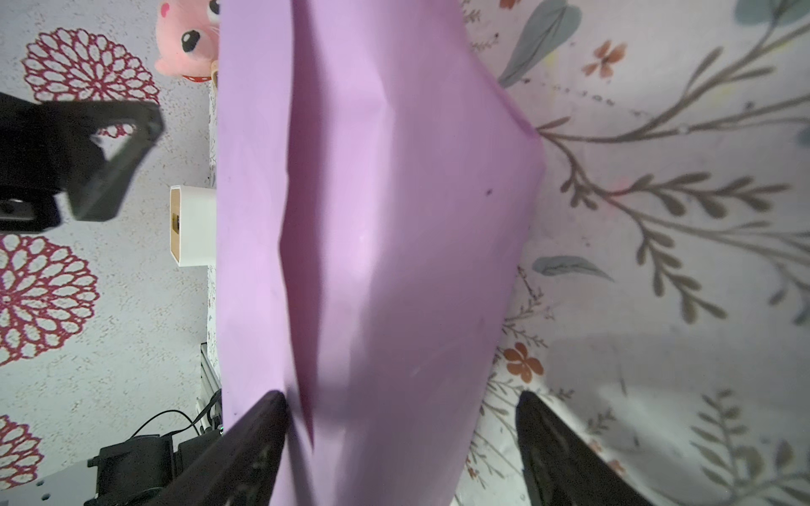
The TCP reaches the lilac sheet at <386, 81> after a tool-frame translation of 0.1 inches left, 3.5 inches up and 0.1 inches back.
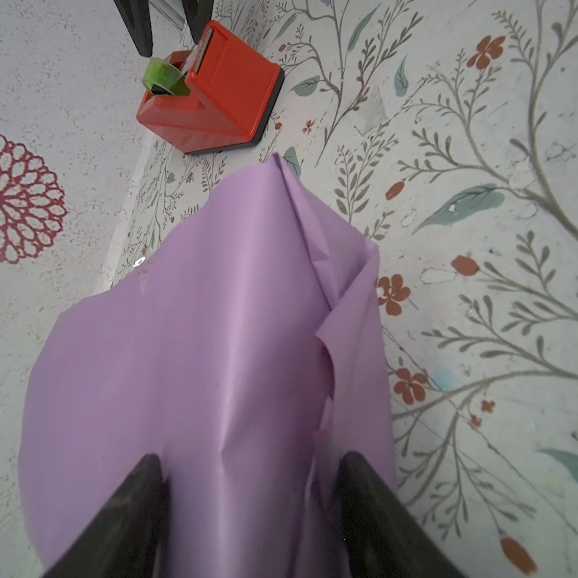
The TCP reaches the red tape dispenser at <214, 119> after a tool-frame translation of 1.2 inches left, 3.3 inches up and 9.0 inches forward.
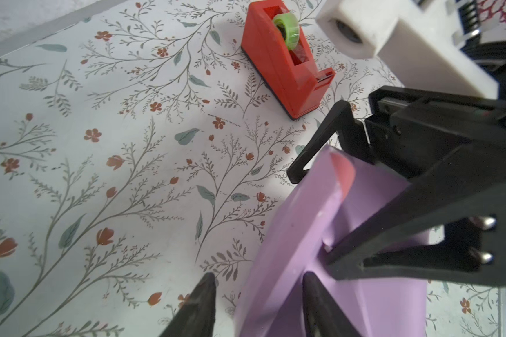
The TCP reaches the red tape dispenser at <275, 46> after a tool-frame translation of 0.9 inches right, 4.4 inches up and 9.8 inches forward.
